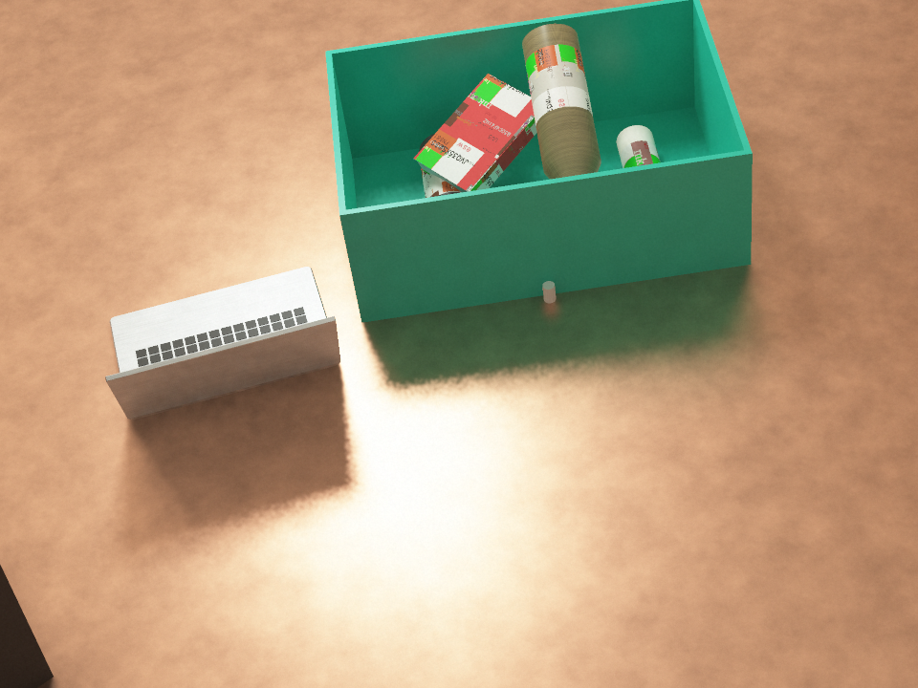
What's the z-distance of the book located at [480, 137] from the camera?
282 centimeters
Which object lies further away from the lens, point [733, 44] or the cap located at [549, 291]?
point [733, 44]
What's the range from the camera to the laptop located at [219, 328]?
275 centimeters
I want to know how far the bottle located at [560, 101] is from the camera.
271 centimeters
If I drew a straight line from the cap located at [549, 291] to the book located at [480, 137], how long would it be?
29 centimeters
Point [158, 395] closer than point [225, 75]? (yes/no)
yes
